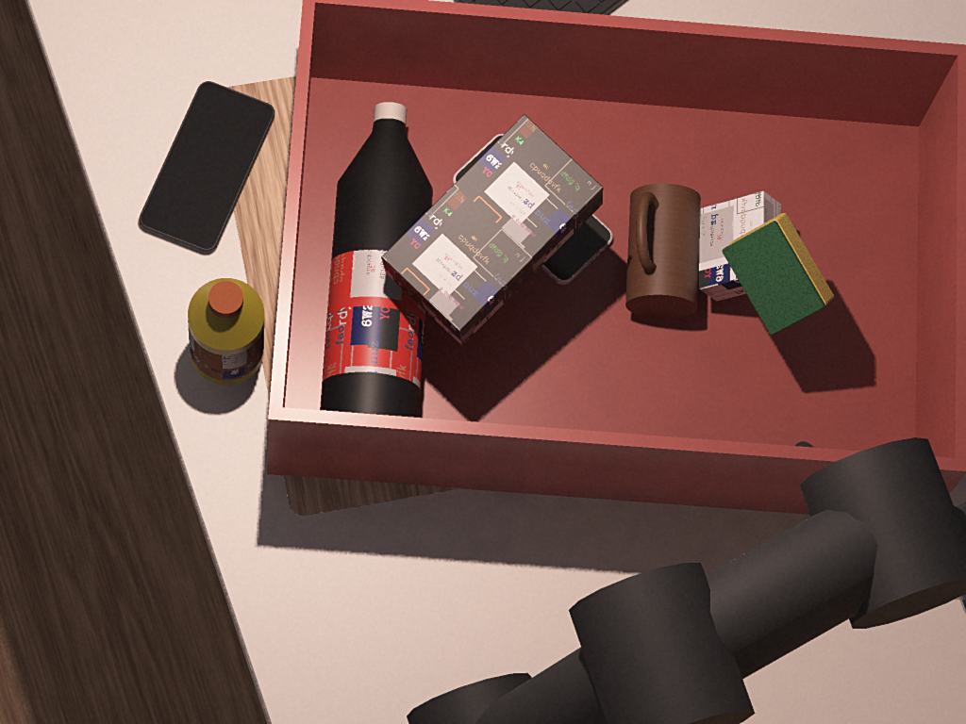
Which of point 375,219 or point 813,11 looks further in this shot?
point 813,11

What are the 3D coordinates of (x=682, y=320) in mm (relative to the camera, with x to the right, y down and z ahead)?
(184, -38, 2801)

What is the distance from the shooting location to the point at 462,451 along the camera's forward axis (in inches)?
103.37

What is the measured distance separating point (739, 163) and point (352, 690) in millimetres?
622

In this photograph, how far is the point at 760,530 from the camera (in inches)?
108.15

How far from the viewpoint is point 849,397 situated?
2.79 m

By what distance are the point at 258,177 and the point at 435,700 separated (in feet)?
1.93

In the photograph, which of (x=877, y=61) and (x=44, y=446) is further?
(x=44, y=446)

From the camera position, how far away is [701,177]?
284.7 cm

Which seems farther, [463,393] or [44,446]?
[44,446]

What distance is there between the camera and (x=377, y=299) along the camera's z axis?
2692mm

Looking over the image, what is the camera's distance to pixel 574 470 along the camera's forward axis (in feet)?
8.74

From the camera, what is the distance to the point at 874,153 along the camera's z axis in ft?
9.41

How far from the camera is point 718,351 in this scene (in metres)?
2.79

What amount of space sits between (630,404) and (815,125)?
33.4 centimetres

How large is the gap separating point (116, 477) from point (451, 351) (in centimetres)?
101.2

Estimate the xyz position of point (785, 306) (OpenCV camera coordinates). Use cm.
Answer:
(26.8, -4.9, 268.7)
